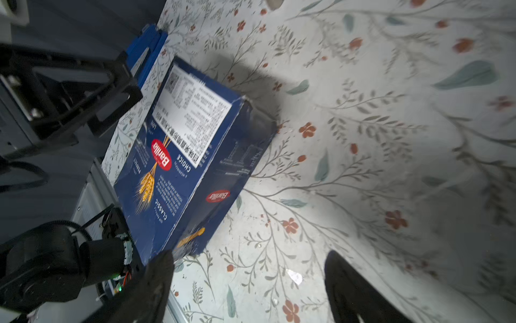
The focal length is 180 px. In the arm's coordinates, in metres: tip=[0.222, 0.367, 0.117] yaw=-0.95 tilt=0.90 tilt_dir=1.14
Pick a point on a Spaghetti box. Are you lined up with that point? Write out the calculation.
Spaghetti box: pixel (205, 137)
Spot straight below the gripper: (303, 237)
Gap right in the picture ≈ -0.063 m
Gap up in the picture ≈ 0.088 m
Picture right, in the arm's axes = (cos(yaw), sin(yaw)) = (cos(-0.95), sin(-0.95)) = (0.582, -0.813)
Picture up, in the arm's axes = (-sin(yaw), cos(yaw)) = (0.813, 0.582)
Move = gap right × picture right + gap up × picture up = -0.063 × (0.582, -0.813) + 0.088 × (0.813, 0.582) = (0.035, 0.102) m
New position = tip + move = (0.222, 0.367) + (0.035, 0.102) = (0.257, 0.469) m
Distance to move = √(0.035² + 0.102²) = 0.108 m
Lined up (within 0.02 m)? 0.108 ≥ 0.02, so no
